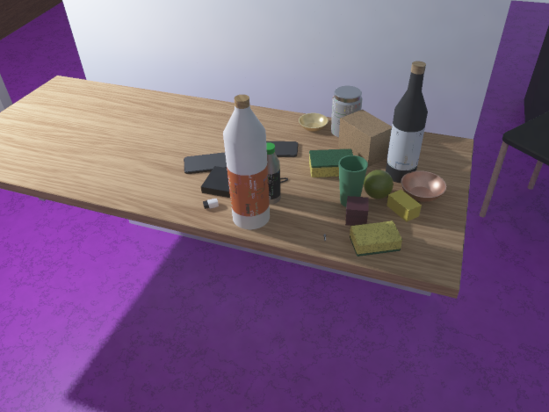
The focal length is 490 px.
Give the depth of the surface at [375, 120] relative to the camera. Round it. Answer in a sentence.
The distance from the camera to the surface at [375, 120] is 1.3 metres.
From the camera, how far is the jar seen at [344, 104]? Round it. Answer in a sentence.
The distance between the lens and the jar seen at [344, 104] is 1.3 metres.
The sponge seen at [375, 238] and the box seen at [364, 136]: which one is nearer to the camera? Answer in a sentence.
Comparing the sponge seen at [375, 238] and the box seen at [364, 136], the smaller distance from the camera belongs to the sponge.
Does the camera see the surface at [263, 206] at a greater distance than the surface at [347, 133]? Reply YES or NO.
NO.
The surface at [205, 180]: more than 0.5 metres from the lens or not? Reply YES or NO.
YES.
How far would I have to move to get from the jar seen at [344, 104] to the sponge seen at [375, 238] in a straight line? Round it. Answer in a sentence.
The actual distance between the jar seen at [344, 104] and the sponge seen at [375, 238] is close to 0.4 metres.
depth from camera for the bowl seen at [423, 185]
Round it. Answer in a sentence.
By my estimate, the bowl seen at [423, 185] is 1.2 metres from the camera.
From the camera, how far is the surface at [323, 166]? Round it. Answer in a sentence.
The z-distance from the camera to the surface at [323, 166] is 1.2 metres.
